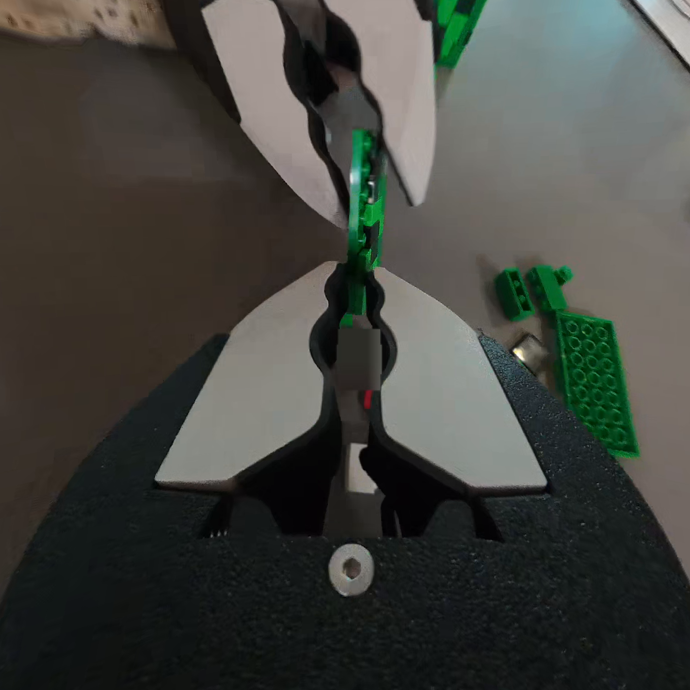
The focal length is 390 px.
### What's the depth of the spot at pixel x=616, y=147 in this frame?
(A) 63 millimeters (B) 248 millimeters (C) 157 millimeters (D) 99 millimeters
(B) 248 millimeters

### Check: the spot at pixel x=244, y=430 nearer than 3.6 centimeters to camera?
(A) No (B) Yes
(A) No

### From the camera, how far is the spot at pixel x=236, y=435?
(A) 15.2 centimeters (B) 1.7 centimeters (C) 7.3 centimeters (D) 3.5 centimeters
(C) 7.3 centimeters

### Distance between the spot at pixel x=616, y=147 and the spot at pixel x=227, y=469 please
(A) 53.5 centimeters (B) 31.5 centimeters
(B) 31.5 centimeters

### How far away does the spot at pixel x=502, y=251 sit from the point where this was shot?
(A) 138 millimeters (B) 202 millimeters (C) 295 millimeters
(B) 202 millimeters

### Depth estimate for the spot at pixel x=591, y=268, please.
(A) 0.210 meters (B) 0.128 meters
(A) 0.210 meters

